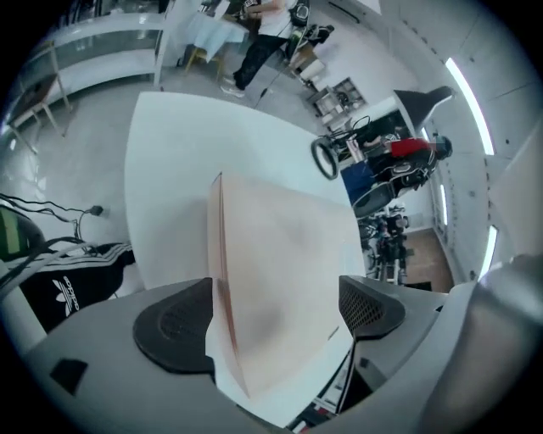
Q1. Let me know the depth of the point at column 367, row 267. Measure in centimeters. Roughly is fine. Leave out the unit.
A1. 276

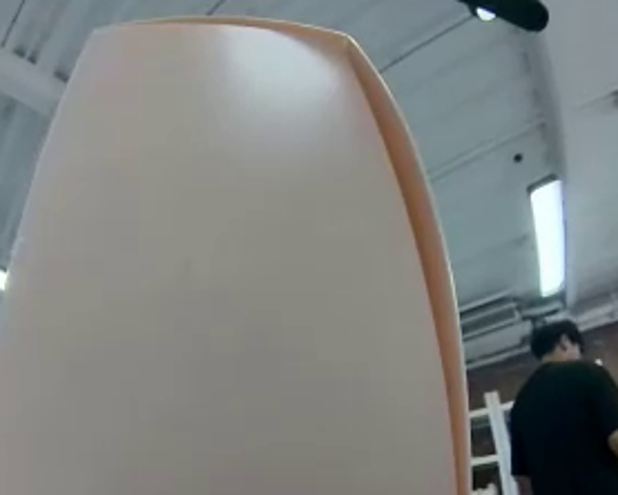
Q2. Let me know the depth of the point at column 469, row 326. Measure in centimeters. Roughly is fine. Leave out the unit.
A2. 314

